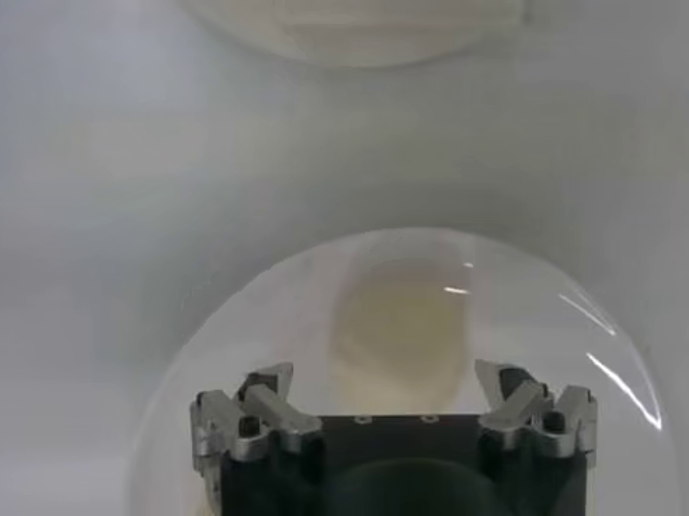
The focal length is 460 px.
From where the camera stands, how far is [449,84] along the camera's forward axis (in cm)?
27.7

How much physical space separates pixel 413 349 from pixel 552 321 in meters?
0.08

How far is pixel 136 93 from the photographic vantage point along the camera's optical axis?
0.896 feet

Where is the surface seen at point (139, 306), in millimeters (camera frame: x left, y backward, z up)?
(118, -270, -28)

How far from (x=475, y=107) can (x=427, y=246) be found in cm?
9.0

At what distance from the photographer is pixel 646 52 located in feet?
0.92

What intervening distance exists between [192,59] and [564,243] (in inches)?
9.72

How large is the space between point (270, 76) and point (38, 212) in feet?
0.51

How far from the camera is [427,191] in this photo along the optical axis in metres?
0.28

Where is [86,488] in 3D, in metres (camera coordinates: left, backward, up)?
(0.148, -0.266, -0.132)

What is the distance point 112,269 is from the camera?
27.0 centimetres

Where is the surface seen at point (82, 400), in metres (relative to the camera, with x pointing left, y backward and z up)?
(0.150, -0.268, -0.082)

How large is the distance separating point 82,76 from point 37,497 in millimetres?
242

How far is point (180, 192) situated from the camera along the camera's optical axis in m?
0.27

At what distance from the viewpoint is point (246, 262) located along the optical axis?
27.1 centimetres

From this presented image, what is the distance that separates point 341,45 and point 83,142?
0.524ft

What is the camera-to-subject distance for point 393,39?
274 millimetres

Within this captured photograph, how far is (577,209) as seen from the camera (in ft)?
0.91
